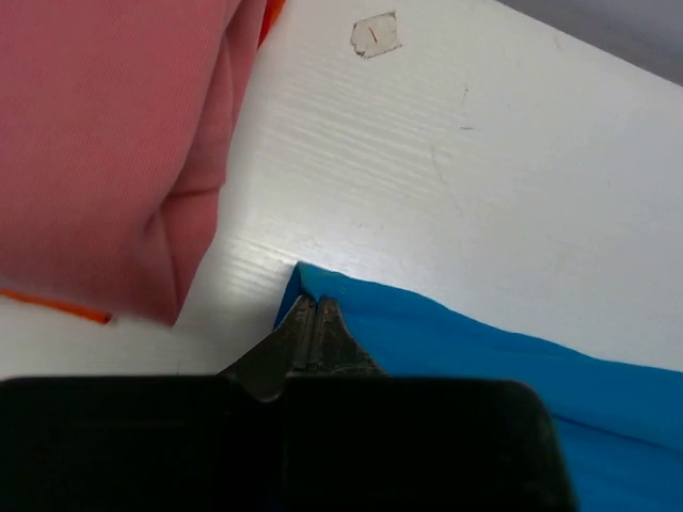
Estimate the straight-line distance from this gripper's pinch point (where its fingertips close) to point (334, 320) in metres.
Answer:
0.03

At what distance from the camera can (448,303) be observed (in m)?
0.21

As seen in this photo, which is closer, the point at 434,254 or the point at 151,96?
the point at 151,96

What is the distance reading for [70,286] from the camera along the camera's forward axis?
0.09 metres

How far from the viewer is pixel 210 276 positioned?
0.628 ft

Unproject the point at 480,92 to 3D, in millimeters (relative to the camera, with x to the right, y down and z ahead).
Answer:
(81, -93, 230)

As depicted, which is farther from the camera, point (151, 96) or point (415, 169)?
point (415, 169)

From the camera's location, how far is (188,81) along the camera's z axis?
0.335 feet

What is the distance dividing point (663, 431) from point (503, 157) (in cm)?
18.1

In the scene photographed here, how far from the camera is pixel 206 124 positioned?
0.12 metres

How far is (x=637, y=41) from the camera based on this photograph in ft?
0.82

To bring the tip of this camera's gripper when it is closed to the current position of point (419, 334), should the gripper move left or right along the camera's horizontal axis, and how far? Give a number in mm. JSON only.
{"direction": "right", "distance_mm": 49}

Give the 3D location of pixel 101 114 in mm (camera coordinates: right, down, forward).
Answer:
(-52, -33, 93)

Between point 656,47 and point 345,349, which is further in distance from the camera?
point 656,47

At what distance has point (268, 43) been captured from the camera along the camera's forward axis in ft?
0.69

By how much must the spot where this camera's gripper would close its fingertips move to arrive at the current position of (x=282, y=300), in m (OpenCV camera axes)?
(-0.019, 0.002, 0.047)

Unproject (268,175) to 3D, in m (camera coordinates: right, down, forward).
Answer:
(-0.031, -0.041, 0.202)

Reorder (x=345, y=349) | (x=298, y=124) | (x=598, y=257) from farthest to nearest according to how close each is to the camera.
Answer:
(x=598, y=257) > (x=298, y=124) > (x=345, y=349)

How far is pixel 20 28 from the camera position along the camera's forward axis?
92mm

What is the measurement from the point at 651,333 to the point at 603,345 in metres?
0.03

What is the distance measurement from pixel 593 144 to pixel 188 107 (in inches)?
9.27

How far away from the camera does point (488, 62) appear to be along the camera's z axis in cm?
23.3

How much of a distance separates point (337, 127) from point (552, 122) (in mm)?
126

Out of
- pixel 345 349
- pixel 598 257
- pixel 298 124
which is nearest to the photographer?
pixel 345 349

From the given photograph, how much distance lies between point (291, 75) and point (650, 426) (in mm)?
276

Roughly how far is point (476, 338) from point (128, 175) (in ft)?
0.60

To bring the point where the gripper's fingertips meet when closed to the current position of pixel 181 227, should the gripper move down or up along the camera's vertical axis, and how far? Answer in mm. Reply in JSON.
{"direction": "up", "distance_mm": 26}
